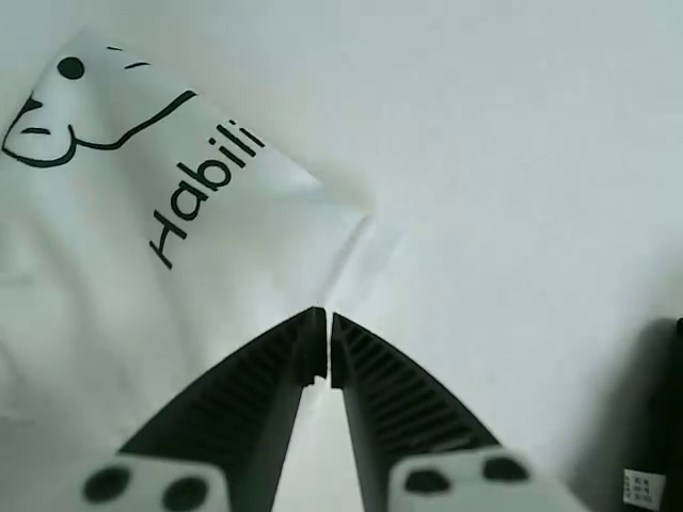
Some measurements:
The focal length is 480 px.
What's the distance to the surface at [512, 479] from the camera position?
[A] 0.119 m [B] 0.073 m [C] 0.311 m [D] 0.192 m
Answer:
[B] 0.073 m
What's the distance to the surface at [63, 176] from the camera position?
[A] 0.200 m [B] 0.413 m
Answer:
[A] 0.200 m
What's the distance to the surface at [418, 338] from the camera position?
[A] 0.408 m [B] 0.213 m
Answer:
[B] 0.213 m
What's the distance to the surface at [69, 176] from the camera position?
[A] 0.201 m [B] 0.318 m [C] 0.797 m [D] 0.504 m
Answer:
[A] 0.201 m
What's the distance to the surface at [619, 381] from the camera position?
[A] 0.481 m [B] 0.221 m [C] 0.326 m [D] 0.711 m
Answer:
[B] 0.221 m
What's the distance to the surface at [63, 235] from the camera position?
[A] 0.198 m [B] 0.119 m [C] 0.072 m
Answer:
[A] 0.198 m
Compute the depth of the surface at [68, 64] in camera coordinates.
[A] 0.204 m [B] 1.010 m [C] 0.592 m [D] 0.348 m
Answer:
[A] 0.204 m
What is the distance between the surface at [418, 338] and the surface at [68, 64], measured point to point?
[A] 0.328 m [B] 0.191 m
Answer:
[B] 0.191 m
